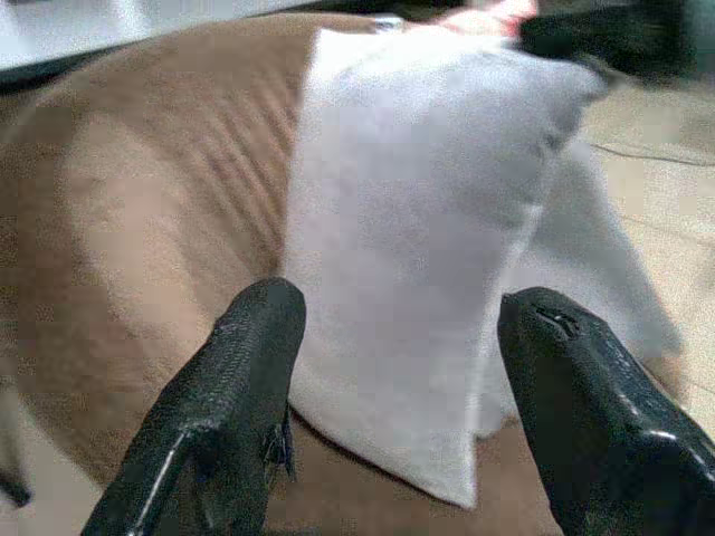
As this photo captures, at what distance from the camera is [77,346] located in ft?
1.144

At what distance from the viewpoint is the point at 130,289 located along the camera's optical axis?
39.8cm

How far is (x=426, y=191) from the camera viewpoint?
0.345m

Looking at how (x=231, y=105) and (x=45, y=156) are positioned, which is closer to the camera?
(x=45, y=156)

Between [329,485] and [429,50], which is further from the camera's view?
[329,485]

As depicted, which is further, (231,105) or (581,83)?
(231,105)

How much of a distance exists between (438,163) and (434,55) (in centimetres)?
8.8

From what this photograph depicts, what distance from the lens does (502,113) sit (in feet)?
1.023

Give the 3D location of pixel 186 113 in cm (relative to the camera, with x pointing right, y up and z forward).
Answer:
(-21.7, 18.8, 56.4)

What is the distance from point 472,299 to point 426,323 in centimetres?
4.3

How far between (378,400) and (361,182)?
0.197 metres

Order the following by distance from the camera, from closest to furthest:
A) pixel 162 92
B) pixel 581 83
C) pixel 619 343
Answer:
pixel 619 343 → pixel 581 83 → pixel 162 92

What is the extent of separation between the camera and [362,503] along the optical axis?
45.6 cm

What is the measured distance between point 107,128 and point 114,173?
6.2 centimetres

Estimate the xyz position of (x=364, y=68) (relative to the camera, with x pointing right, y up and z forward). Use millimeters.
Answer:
(2, 162, 376)

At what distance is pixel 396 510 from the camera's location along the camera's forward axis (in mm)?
448

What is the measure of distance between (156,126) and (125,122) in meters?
0.034

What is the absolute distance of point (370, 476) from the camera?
1.551 ft

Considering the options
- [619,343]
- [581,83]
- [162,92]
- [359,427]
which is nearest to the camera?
[619,343]

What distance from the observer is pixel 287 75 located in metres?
0.666

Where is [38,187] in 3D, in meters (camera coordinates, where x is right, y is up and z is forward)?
(-0.295, 0.071, 0.417)

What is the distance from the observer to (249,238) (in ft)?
2.004

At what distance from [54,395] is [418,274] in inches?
11.31
